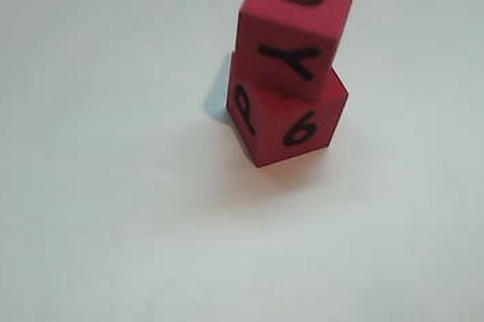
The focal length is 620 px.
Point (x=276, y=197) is 0.000 m above the table.
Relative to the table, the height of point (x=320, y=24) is 0.099 m.
